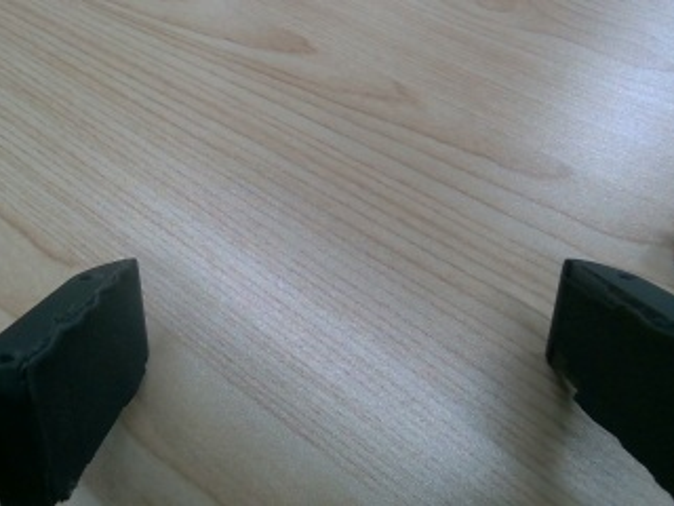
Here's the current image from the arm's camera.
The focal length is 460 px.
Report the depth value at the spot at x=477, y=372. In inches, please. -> It's about 3.9 in away.
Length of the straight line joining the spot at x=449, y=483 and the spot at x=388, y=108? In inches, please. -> Around 3.8 in.
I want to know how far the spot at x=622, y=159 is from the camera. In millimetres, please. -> 128 mm or so.
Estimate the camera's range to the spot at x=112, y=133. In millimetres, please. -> About 122 mm from the camera.
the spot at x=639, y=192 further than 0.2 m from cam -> No
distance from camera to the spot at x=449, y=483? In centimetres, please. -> Close to 8.8 cm.
